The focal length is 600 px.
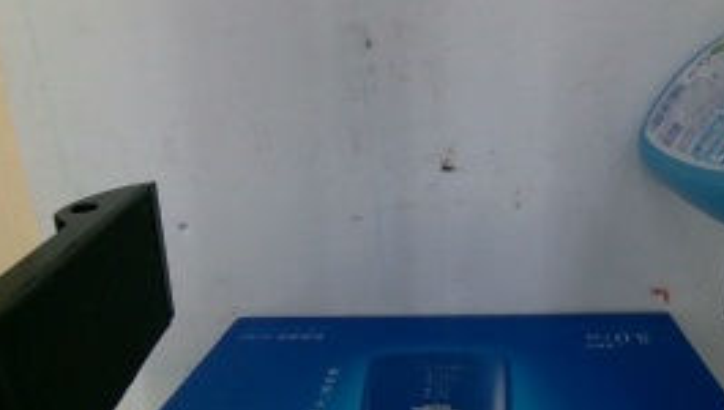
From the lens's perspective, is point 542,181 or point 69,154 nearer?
point 542,181

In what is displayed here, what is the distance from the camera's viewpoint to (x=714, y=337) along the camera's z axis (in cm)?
32.3

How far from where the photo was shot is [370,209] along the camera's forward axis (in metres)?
0.332

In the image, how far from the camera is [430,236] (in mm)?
331

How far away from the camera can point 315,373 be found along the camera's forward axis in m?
0.290

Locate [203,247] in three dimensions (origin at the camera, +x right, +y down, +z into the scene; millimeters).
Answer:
(-92, 25, 353)

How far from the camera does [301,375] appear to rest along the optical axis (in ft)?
0.950

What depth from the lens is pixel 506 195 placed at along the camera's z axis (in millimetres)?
318

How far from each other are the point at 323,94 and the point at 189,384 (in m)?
0.161

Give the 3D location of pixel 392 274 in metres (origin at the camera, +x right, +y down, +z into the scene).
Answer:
(0.018, 0.040, 0.340)

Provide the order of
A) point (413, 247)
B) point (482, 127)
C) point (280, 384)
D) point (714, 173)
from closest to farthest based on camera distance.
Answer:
1. point (714, 173)
2. point (280, 384)
3. point (482, 127)
4. point (413, 247)

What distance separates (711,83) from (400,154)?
152 mm

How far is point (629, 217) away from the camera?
311 mm

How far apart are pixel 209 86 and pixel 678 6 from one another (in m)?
0.245

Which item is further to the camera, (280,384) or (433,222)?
(433,222)

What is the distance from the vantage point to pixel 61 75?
0.338 meters

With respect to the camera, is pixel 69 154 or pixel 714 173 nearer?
pixel 714 173

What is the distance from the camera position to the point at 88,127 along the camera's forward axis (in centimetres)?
34.4

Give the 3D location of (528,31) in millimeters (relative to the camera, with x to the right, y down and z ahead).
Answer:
(84, -88, 293)

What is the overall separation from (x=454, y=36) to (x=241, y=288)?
18.9cm

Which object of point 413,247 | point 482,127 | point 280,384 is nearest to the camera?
point 280,384

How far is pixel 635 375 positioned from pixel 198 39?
27.5cm

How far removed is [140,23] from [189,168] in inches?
3.22
